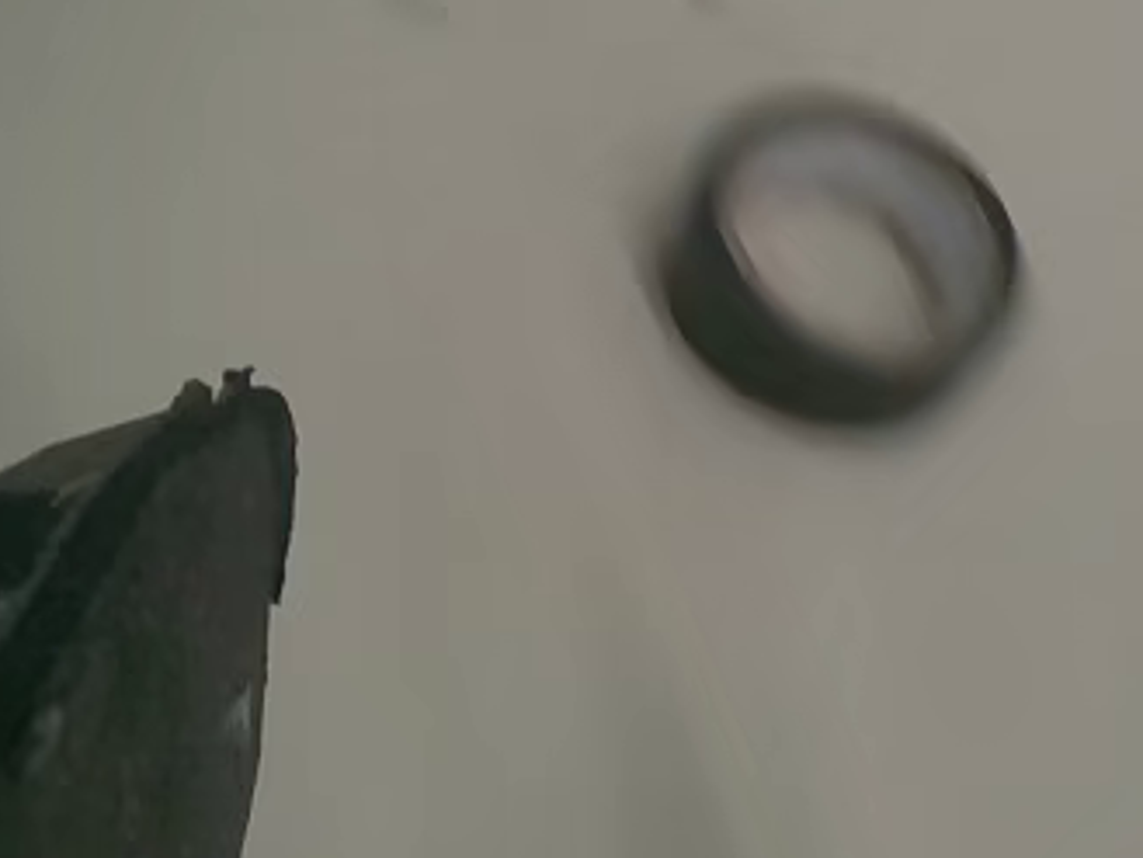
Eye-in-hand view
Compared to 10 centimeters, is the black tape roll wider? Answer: no
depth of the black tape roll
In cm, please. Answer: about 21.5 centimeters
